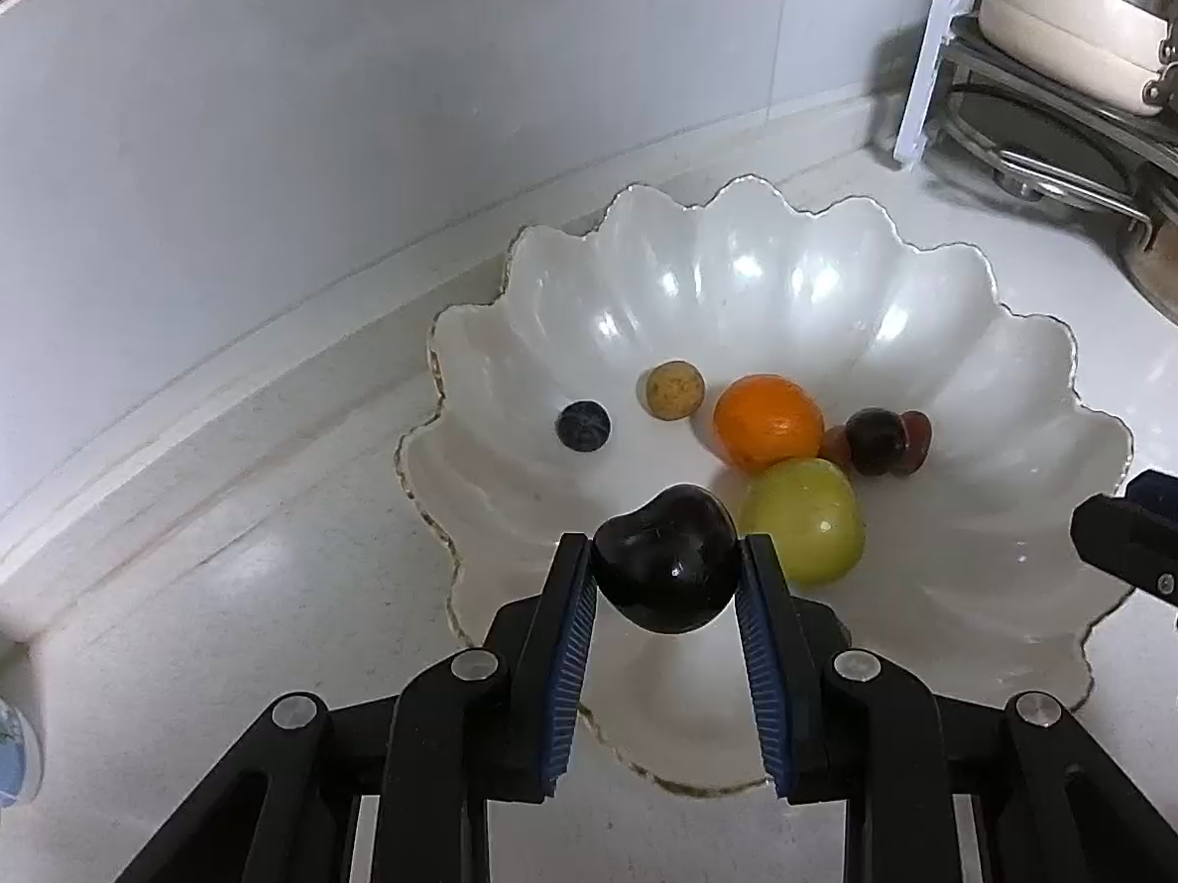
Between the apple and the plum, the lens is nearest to the plum.
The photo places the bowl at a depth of 26 centimeters.
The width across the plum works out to 3 centimeters.
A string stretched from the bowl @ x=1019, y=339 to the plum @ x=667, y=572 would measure 24 centimeters.
